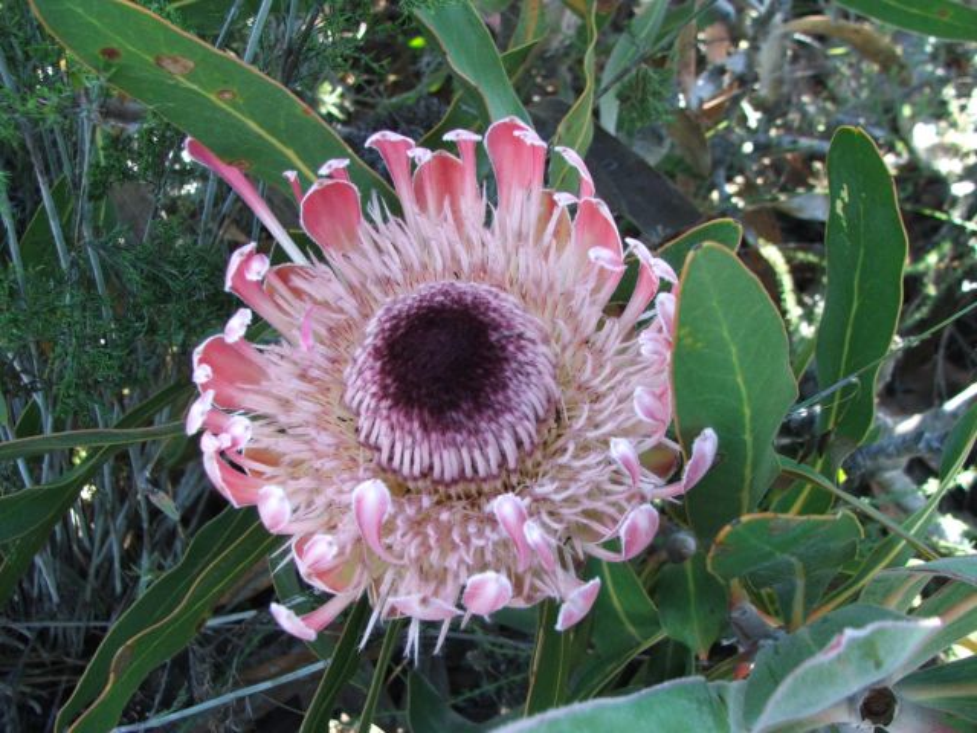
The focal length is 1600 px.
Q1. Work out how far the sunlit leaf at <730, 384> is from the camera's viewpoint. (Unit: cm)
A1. 32.9 cm

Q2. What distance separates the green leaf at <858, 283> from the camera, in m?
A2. 0.390 m

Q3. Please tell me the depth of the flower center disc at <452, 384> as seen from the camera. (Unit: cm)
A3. 35.6 cm

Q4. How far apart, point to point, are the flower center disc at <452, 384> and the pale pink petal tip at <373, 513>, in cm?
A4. 4.1 cm

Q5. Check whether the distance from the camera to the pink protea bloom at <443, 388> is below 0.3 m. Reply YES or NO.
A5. NO

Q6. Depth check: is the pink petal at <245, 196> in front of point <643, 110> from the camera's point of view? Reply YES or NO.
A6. YES

